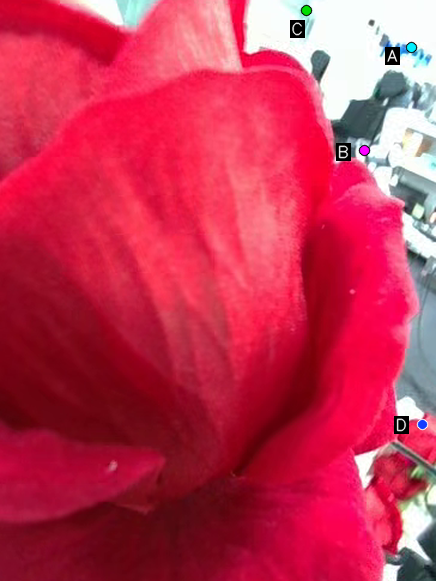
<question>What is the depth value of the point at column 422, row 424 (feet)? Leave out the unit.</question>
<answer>2.0</answer>
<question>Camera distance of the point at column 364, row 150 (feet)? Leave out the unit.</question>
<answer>6.7</answer>
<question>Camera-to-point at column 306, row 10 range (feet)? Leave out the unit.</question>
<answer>16.9</answer>
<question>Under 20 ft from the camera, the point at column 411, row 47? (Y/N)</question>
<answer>Y</answer>
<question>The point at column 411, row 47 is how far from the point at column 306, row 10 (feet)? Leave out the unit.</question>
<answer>3.9</answer>
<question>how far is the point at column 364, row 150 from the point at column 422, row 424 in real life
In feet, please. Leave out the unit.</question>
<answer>5.5</answer>
